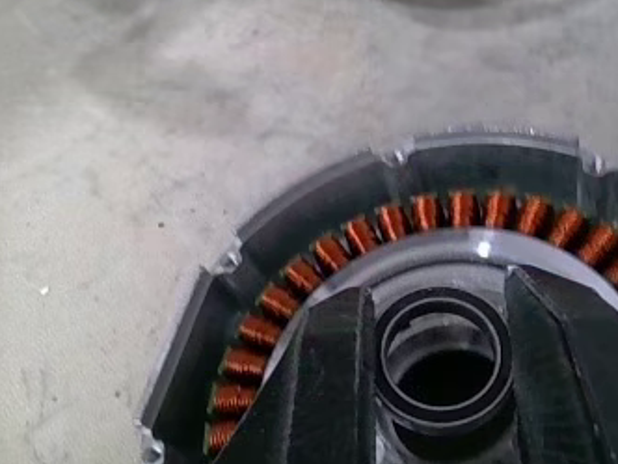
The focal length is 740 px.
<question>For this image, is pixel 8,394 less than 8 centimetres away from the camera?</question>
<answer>no</answer>
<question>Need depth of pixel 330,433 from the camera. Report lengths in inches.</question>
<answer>2.6 inches</answer>
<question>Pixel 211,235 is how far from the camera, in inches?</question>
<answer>6.8 inches</answer>
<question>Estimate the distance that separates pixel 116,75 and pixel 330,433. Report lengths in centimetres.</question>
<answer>17.5 centimetres</answer>
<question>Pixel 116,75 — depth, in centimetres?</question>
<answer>21.9 centimetres</answer>
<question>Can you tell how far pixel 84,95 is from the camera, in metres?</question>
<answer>0.217 metres</answer>
